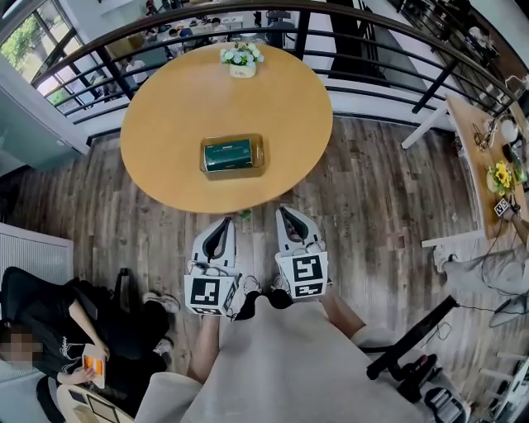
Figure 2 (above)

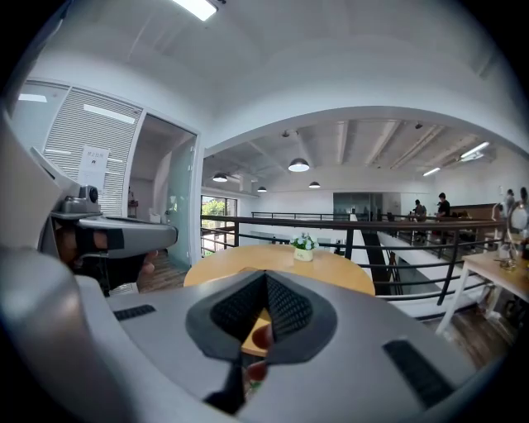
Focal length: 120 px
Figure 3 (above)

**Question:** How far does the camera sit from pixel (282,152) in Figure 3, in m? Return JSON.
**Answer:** {"result_m": 4.48}

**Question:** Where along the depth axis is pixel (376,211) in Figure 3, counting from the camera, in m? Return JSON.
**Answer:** {"result_m": 4.17}

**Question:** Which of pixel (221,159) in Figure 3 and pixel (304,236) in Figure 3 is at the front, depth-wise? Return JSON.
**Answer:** {"result": "pixel (304,236) in Figure 3"}

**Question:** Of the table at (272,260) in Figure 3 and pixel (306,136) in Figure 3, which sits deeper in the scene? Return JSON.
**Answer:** {"result": "pixel (306,136) in Figure 3"}

